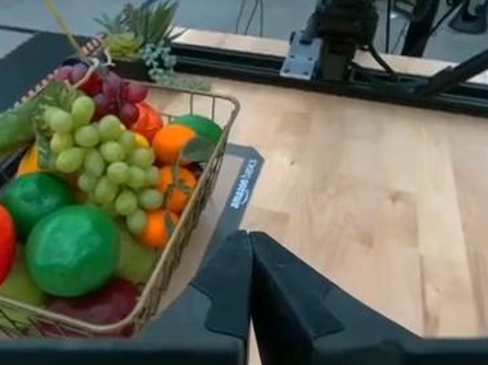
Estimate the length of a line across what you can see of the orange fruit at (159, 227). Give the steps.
Real size ~ 3.3 cm
Edges: (154, 246), (164, 209)
Size in the image = sqrt((164 - 154)**2 + (246 - 209)**2) = 38 px
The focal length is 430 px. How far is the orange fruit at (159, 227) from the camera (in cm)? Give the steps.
Depth = focal length * real size / size in the image = 430 * 3.3 / 38 = 37.3 cm
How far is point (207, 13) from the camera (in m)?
3.201
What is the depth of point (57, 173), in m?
0.362
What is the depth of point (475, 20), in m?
3.083
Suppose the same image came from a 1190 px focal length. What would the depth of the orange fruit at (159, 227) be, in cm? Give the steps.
Depth = focal length * real size / size in the image = 1190 * 3.3 / 38 = 103.3 cm
